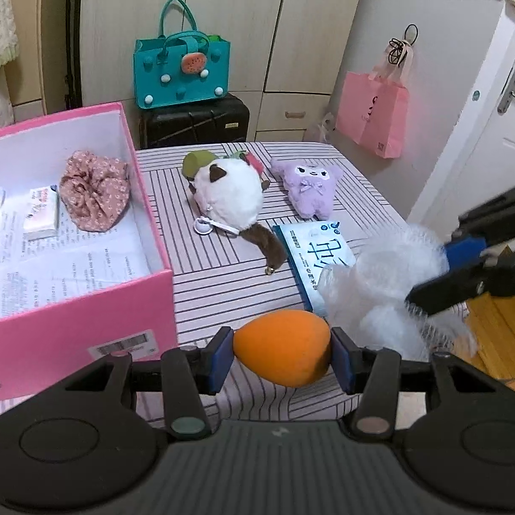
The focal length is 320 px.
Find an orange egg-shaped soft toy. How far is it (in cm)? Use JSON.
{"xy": [285, 347], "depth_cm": 13.1}
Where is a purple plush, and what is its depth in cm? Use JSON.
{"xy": [311, 185], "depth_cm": 39.0}
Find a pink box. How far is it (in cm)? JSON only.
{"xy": [20, 353], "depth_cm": 14.0}
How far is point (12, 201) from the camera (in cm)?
29.6
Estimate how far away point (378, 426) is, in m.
0.055
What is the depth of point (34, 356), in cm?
14.9
